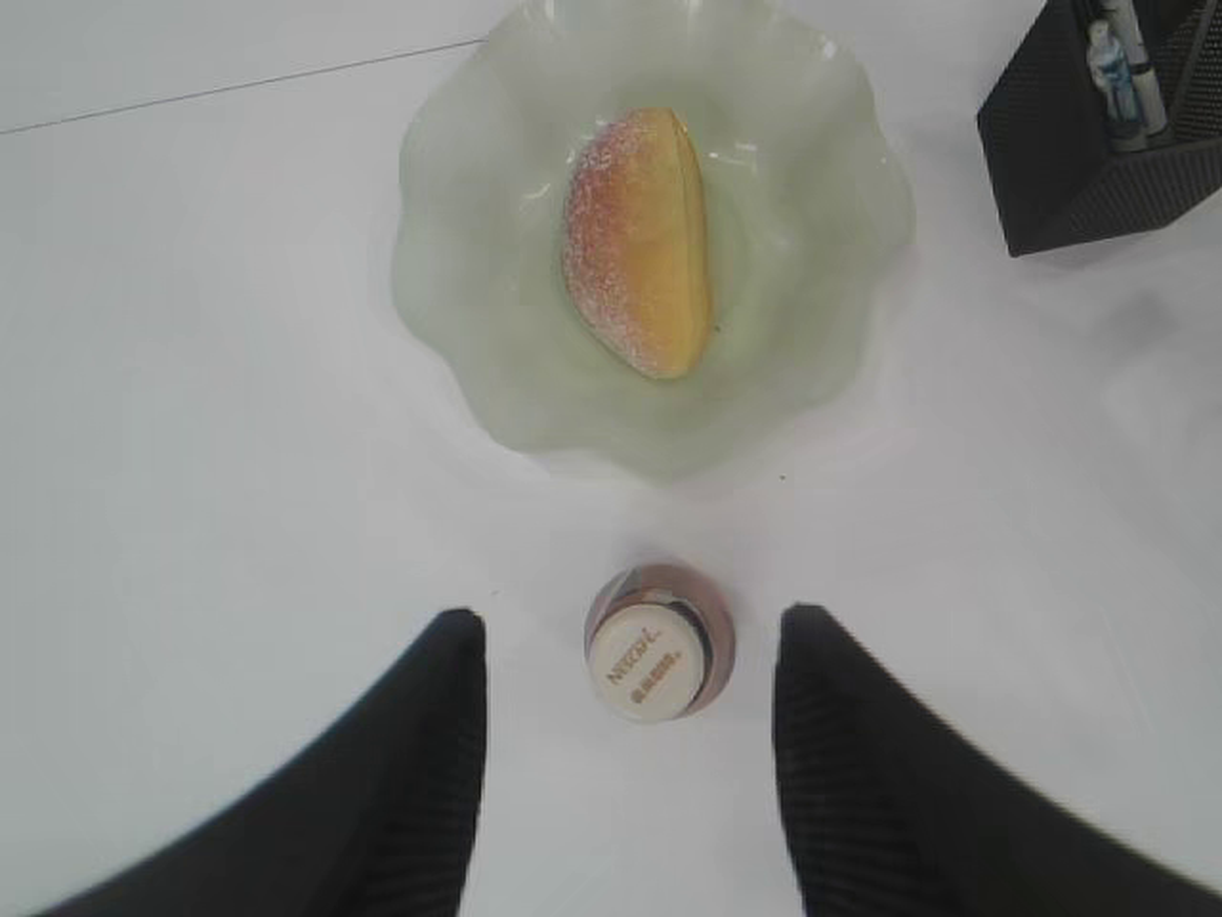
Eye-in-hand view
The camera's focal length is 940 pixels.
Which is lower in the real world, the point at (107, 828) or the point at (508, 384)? The point at (107, 828).
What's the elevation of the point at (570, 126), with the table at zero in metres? Approximately 0.018m.
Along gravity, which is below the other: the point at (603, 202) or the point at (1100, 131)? The point at (603, 202).
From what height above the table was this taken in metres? Approximately 0.432m.
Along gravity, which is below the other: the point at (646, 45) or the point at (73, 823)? The point at (73, 823).
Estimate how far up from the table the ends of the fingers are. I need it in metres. Approximately 0.309m.
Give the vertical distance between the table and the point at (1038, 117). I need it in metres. Approximately 0.063m.
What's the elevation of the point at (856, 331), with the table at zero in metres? Approximately 0.046m.
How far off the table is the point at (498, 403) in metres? Approximately 0.048m.
